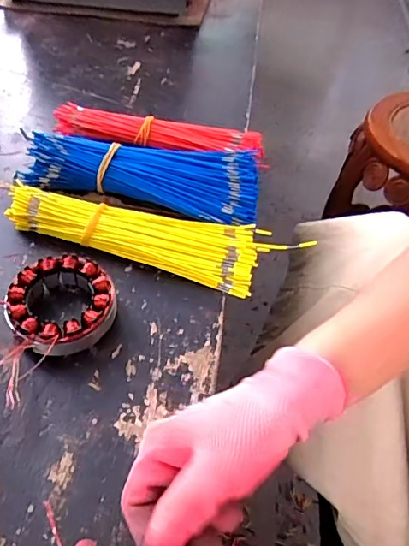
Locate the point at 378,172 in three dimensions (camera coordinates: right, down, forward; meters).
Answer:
(0.321, -0.189, 0.964)

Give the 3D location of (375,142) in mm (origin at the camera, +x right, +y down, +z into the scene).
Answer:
(313, -243, 956)

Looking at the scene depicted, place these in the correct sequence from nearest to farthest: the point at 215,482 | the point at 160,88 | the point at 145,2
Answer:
the point at 215,482 < the point at 160,88 < the point at 145,2

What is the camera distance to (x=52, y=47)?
2.334ft

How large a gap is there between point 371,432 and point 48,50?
658 millimetres

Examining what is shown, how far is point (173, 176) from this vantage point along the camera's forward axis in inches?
19.37

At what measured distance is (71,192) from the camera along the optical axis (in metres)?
0.507

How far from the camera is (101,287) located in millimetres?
399

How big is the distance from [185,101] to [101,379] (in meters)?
0.407

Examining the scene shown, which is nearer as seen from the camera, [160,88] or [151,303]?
[151,303]

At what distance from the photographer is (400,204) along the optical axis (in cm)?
95.4

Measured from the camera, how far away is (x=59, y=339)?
36.4 centimetres

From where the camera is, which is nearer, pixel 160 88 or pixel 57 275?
pixel 57 275

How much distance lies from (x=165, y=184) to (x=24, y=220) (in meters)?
0.143

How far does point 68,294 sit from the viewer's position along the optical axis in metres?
0.423

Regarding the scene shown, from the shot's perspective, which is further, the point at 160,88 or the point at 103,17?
the point at 103,17

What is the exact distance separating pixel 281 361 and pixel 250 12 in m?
0.743

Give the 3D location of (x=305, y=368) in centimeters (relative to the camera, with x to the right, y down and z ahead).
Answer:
(5.8, 5.6, 29.5)

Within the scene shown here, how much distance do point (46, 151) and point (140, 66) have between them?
0.277m

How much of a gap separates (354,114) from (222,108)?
1.184 m

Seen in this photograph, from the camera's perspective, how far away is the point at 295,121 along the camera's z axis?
5.256ft

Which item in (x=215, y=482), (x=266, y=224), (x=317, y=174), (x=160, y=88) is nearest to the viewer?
(x=215, y=482)

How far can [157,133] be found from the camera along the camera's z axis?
55.9 centimetres
